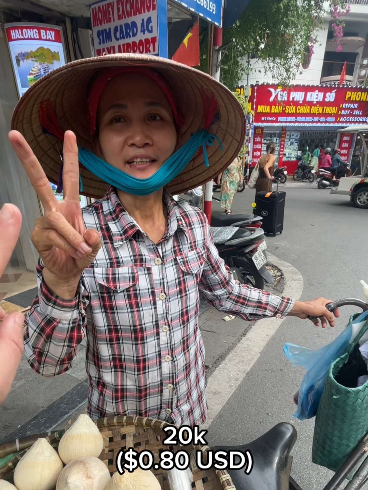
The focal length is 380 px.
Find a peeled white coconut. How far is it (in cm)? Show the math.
Position in the image: (81, 440)
Endpoints: (61, 459), (95, 425)
Size in pixels = √((95 - 61)² + (459 - 425)²) = 48 px
Physical size ≈ 9.5 cm
Distance = focal length · physical size / size in pixels = 380 · 9.5 / 48 = 75.2 cm
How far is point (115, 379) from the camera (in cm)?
86.0
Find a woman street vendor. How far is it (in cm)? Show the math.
Position in the image: (133, 230)
Endpoints: (115, 57), (150, 416)
Size in pixels = √((150 - 115)² + (416 - 57)²) = 361 px
Physical size ≈ 81.2 cm
Distance = focal length · physical size / size in pixels = 380 · 81.2 / 361 = 85.5 cm
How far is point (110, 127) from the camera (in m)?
0.846
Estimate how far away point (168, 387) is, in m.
0.874
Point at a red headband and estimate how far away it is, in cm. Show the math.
Position in the image: (123, 70)
Endpoints: (89, 93), (170, 88)
Size in pixels = √((170 - 89)² + (93 - 88)²) = 81 px
Physical size ≈ 18.3 cm
Distance = focal length · physical size / size in pixels = 380 · 18.3 / 81 = 85.9 cm
